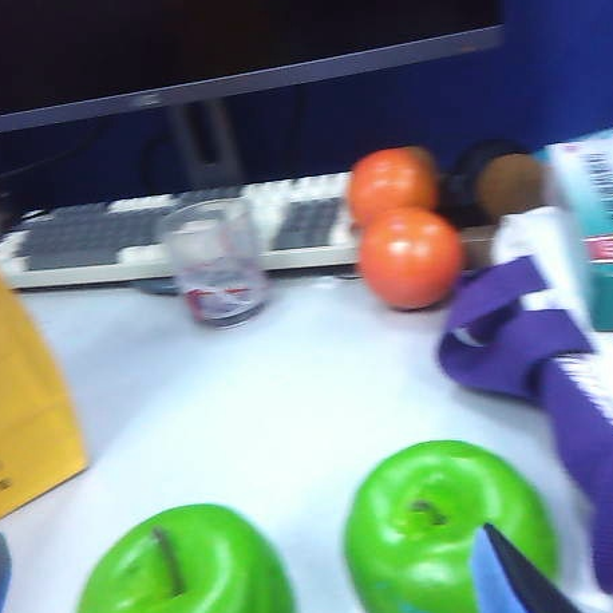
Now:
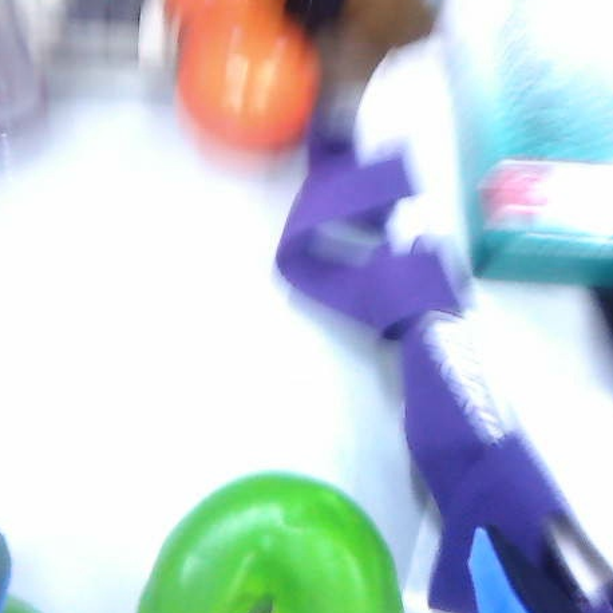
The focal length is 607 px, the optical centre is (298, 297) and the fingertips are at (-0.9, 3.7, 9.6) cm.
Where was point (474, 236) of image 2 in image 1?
[591, 296]
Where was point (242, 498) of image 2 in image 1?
[410, 452]
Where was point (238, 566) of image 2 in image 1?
[409, 491]
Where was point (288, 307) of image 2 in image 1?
[451, 399]
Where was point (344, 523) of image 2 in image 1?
[494, 459]
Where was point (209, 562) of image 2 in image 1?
[386, 493]
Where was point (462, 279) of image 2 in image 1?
[586, 329]
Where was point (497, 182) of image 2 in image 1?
[597, 247]
